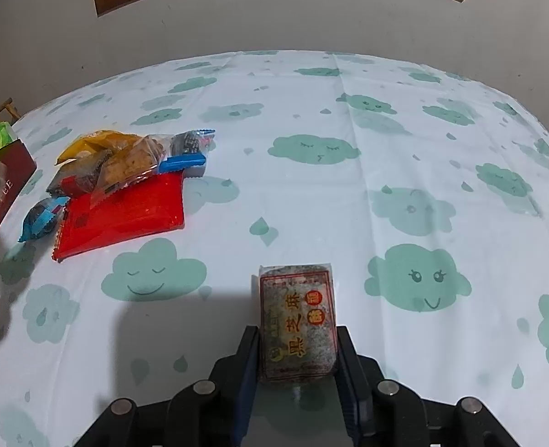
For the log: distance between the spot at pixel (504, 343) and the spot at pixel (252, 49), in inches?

I get 47.8 inches.

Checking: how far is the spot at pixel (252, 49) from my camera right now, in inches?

I'd estimate 39.4 inches.

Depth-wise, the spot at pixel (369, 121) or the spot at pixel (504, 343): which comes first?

The spot at pixel (504, 343) is nearer the lens.

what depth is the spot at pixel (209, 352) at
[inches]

4.8 inches from the camera.

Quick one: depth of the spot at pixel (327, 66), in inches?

Its depth is about 14.9 inches.

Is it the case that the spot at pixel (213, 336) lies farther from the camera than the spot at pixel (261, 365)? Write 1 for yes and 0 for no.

1

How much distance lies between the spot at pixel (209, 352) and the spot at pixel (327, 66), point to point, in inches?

It's about 16.3 inches.

